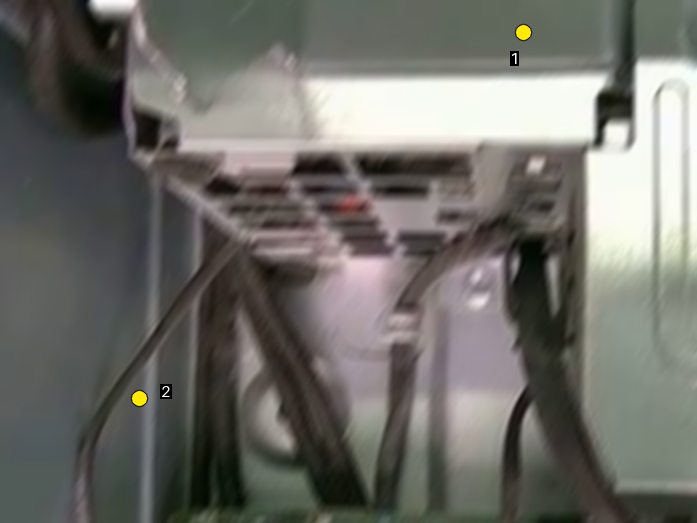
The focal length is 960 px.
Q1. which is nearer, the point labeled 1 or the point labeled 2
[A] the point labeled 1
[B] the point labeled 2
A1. A

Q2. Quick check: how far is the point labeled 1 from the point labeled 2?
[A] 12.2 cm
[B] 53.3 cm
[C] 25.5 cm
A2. A

